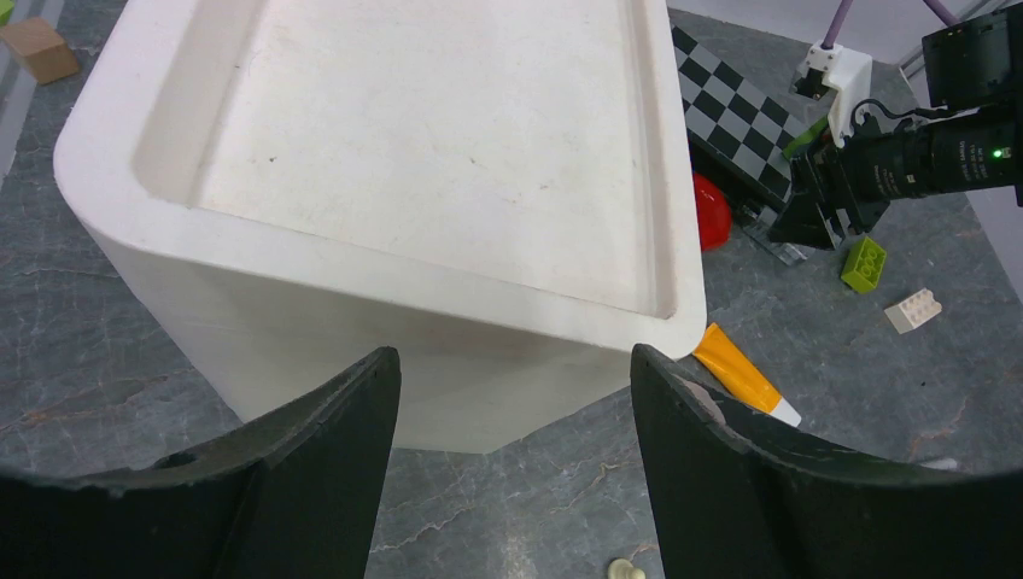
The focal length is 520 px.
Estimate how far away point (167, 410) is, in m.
0.341
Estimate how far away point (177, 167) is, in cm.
14.8
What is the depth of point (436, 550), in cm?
35.8
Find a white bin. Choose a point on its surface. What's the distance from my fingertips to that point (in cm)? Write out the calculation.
Where the fingertips would meet: at (512, 356), depth ≈ 14.9 cm
White bin: at (363, 175), depth ≈ 18.2 cm
Forward = object depth - fingertip depth = 18.2 - 14.9 = 3.3 cm
Right of the fingertips ≈ -5.3 cm
Down from the fingertips ≈ -5.9 cm
Total distance = sqrt(forward^2 + right^2 + down^2) = sqrt(3.3^2 + (-5.3)^2 + (-5.9)^2) = 8.6 cm
